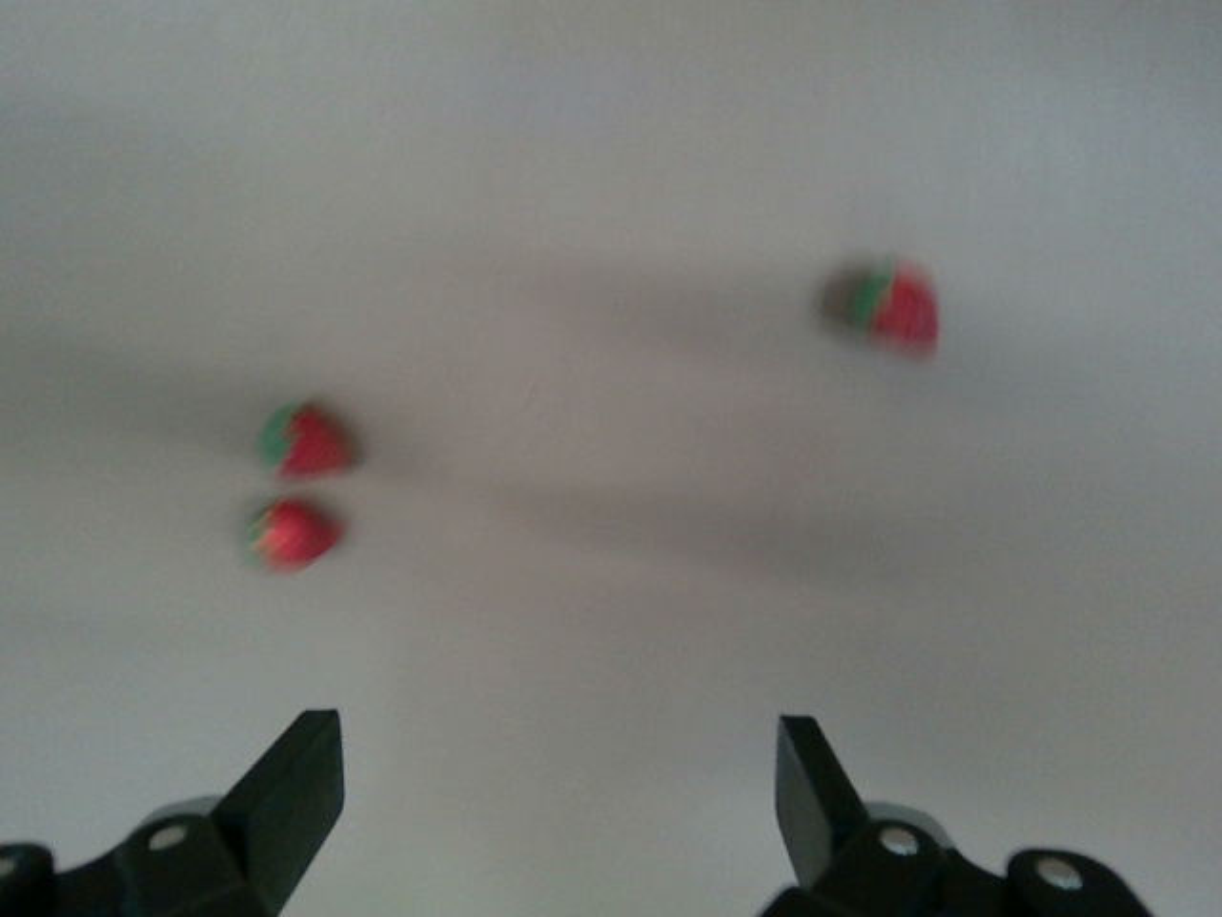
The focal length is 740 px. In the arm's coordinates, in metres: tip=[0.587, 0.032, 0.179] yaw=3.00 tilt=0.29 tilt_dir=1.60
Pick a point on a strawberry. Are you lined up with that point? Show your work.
Strawberry: pixel (302, 440)
Going straight down, the gripper lands at: (565, 438)
Offset right in the image ≈ -0.109 m
Offset up in the image ≈ 0.010 m
Image right, in the arm's axes = (cos(yaw), sin(yaw)) = (cos(3.00), sin(3.00)) = (-0.990, 0.141)
Image up, in the arm's axes = (-sin(yaw), cos(yaw)) = (-0.141, -0.990)
Move = offset right · image right + offset up · image up = -0.109 · (-0.990, 0.141) + 0.010 · (-0.141, -0.990) = (0.106, -0.025) m
New position = tip + move = (0.587, 0.032) + (0.106, -0.025) = (0.693, 0.007) m
Length of the move = √(0.106² + (-0.025)²) = 0.109 m
Lined up (within 0.02 m)? 0.109 ≥ 0.02, so no
